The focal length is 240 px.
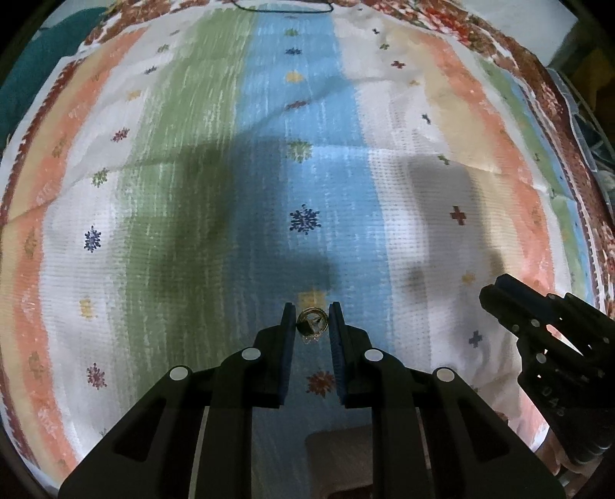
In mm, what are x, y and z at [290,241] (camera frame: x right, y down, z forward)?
(-14, -8, 164)

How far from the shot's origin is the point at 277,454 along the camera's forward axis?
0.124 meters

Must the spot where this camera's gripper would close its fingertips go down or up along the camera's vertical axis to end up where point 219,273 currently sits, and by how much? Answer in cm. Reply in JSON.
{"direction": "up", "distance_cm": 2.1}

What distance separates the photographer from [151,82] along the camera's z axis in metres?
0.175

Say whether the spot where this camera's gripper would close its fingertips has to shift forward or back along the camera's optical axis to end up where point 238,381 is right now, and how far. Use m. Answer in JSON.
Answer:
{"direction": "back", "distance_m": 0.071}

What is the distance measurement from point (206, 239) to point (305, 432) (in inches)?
6.14

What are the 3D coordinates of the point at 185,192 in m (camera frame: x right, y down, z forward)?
(-0.097, -0.047, 0.159)

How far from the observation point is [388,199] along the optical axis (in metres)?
0.179

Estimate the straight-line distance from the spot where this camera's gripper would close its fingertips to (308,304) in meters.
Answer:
0.026

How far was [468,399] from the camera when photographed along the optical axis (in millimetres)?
47

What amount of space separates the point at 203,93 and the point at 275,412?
0.941 ft

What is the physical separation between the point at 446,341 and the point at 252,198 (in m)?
0.191

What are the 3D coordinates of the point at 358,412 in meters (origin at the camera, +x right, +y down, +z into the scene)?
(0.034, 0.118, 0.144)

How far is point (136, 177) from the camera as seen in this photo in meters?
0.152

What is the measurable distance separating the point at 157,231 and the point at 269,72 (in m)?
0.197

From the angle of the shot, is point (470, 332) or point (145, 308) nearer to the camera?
point (145, 308)

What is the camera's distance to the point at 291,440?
0.130 meters

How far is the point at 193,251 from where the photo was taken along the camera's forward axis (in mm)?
151

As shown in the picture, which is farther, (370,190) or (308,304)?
(370,190)

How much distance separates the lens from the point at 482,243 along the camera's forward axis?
186 mm

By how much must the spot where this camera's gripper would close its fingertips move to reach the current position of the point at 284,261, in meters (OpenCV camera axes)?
(-0.018, -0.029, 0.030)

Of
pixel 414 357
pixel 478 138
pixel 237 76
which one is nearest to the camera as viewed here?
pixel 414 357

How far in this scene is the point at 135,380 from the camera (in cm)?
11.8

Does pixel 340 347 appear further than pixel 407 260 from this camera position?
No

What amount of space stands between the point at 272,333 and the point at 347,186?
0.422 ft

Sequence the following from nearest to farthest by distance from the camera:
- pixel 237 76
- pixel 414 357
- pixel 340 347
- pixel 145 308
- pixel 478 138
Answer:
pixel 340 347 < pixel 145 308 < pixel 414 357 < pixel 237 76 < pixel 478 138

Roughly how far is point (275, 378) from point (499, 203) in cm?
28.1
